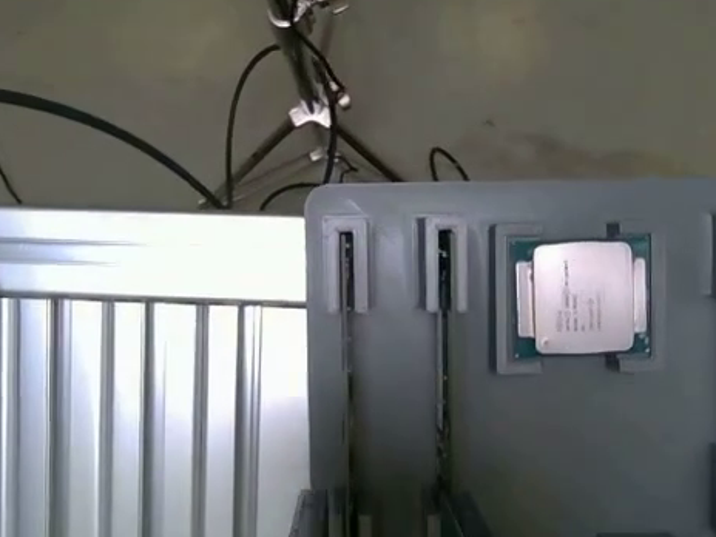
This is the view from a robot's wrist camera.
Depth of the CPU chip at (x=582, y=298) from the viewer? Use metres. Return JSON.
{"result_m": 0.231}
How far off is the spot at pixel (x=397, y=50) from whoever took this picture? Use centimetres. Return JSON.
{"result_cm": 110.4}
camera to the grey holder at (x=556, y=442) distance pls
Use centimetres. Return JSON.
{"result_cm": 24.6}
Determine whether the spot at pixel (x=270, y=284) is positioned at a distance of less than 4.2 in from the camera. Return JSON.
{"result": false}
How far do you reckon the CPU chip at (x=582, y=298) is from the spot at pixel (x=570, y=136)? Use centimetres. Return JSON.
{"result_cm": 96.9}
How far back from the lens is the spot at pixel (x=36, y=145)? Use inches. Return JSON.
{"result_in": 43.1}
